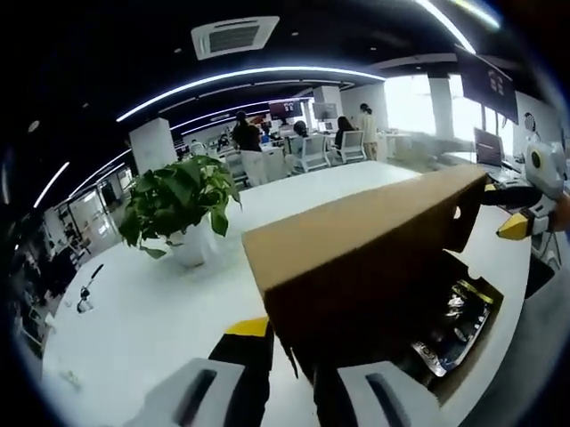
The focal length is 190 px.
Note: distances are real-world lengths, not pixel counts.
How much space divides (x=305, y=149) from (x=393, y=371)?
273.3cm

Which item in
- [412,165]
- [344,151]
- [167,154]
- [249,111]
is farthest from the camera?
[249,111]

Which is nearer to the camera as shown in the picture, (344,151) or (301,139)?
(301,139)

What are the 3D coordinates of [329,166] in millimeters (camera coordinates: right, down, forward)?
(570, -1028, 2791)

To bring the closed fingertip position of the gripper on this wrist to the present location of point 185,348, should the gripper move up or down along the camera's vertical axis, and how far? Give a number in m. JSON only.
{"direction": "down", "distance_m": 0.170}

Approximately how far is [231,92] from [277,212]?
5.349 metres

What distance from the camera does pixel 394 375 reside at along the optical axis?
0.043 metres

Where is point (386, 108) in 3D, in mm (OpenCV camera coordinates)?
(2532, -3407, 3855)

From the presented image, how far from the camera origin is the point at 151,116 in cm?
329.5

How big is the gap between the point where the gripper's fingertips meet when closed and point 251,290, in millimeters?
282

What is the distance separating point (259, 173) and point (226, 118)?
13.710 feet

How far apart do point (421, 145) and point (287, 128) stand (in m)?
3.037

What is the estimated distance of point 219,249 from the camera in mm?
538

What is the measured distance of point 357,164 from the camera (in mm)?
1164

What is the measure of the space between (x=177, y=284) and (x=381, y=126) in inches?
220.21

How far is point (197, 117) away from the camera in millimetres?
4687

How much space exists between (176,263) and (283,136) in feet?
9.859

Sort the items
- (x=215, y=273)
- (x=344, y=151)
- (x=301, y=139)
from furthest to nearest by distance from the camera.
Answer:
(x=344, y=151) → (x=301, y=139) → (x=215, y=273)

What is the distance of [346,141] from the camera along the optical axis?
2644 mm

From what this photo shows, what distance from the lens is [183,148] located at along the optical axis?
195.71 inches

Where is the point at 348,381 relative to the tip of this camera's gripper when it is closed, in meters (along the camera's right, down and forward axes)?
(0.020, -0.002, -0.079)

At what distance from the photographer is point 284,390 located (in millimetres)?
195

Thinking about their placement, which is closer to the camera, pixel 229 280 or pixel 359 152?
pixel 229 280

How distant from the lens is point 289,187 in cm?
92.3

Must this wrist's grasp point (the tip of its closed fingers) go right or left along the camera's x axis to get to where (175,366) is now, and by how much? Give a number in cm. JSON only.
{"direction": "left", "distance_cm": 21.3}

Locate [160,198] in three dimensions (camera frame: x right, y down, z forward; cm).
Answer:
(-29.1, -7.3, 33.2)

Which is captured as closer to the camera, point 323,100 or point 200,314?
point 200,314
